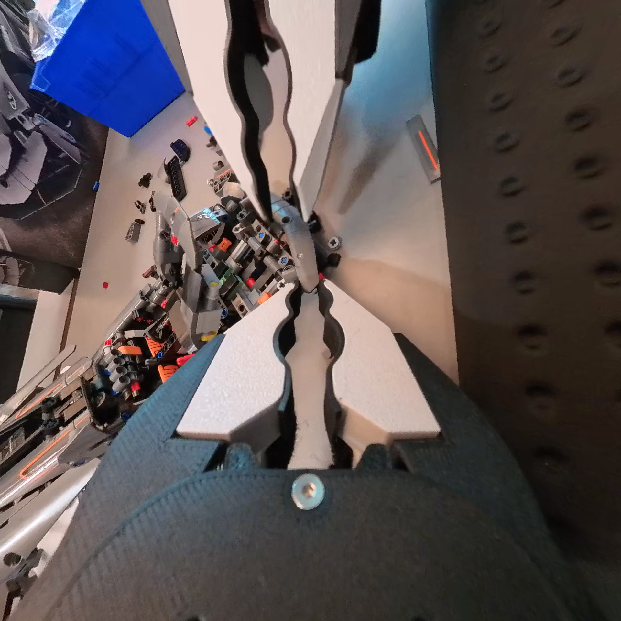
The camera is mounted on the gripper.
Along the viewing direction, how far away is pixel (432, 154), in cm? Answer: Roughly 15.1 cm
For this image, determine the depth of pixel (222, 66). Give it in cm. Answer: Roughly 11.0 cm
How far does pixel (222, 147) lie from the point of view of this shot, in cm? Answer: Roughly 13.1 cm
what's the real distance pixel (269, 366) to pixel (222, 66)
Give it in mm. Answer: Roughly 126 mm
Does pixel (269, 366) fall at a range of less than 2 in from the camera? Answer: Nope
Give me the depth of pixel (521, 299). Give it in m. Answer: Roughly 0.104 m
